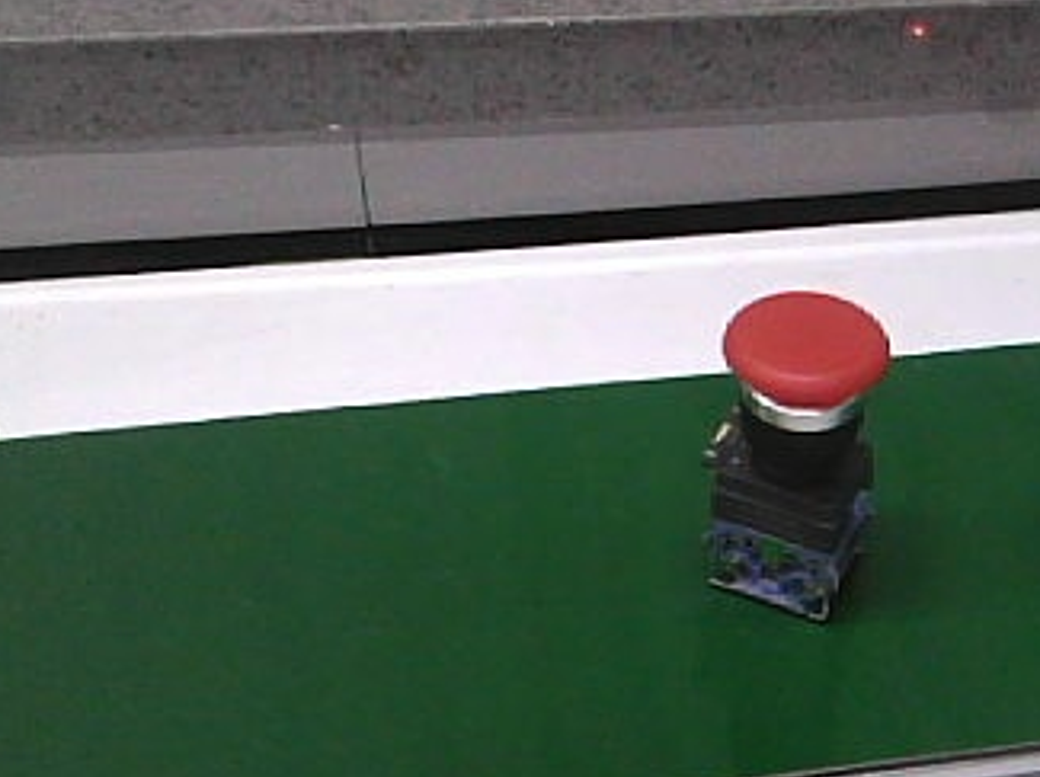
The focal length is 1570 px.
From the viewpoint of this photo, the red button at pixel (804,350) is 33.5 cm away.
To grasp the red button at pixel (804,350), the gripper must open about 3.5 cm.
